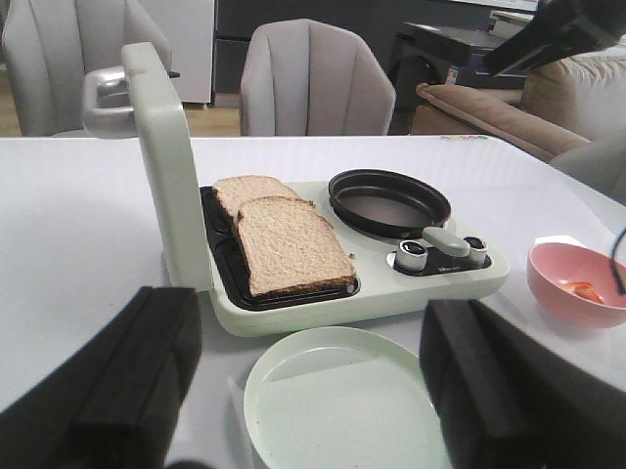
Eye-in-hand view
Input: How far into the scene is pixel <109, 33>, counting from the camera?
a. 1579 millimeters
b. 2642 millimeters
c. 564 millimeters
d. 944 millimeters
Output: a
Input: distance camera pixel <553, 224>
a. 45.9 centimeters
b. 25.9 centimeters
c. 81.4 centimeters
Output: c
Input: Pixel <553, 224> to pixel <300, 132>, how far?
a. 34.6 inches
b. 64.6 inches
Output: a
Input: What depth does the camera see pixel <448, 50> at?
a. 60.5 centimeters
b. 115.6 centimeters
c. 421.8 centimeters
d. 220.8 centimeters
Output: d
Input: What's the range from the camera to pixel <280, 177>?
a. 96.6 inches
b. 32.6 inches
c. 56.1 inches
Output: b
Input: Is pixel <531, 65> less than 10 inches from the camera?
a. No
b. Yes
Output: a
